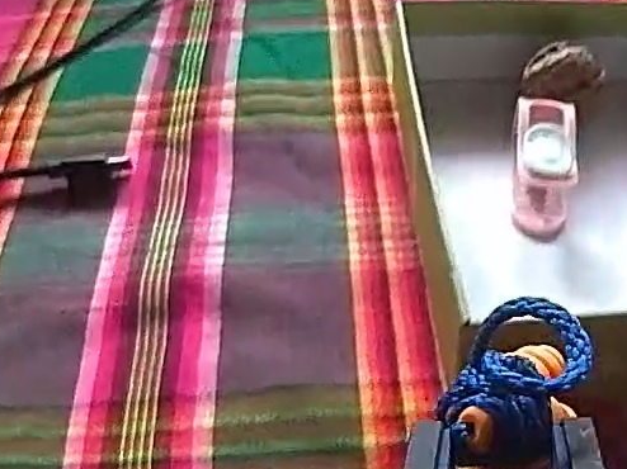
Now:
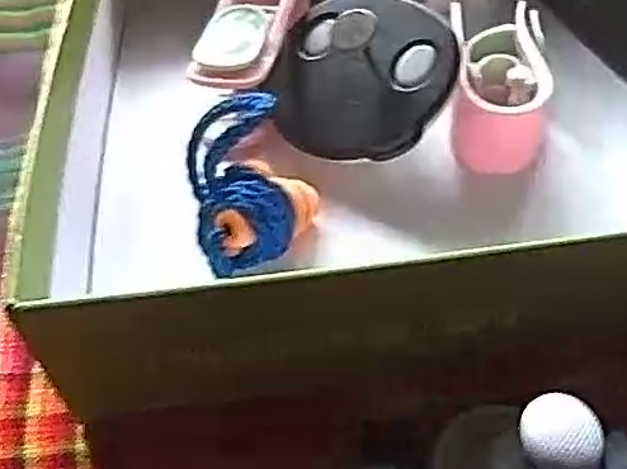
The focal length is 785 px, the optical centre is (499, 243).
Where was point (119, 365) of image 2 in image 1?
hidden
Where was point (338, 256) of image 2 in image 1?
[618, 306]
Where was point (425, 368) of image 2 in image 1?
out of view
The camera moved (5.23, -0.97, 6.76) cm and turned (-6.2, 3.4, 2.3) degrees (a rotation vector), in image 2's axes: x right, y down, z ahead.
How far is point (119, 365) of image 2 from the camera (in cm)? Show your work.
In image 1: hidden, so can't triangulate
Estimated depth ≈ 10.9 cm
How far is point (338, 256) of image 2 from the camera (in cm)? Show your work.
In image 1: (618, 306)
Lens distortion: small
Corrected for the turn = (618, 306) rotated by (6.2, -3.4, -2.3) degrees = (571, 217)
Disparity in x = 571 - 338 = 233 px
Pixels from centre = 571 - 499 = 72 px
Depth = (focal length * move right - pixels from centre * move ahead) / disparity = (785 * 5.23 - 72 * 6.76) / 233 = (4105.55 - 486.72) / 233 = 3618.83 / 233 = 15.5 cm
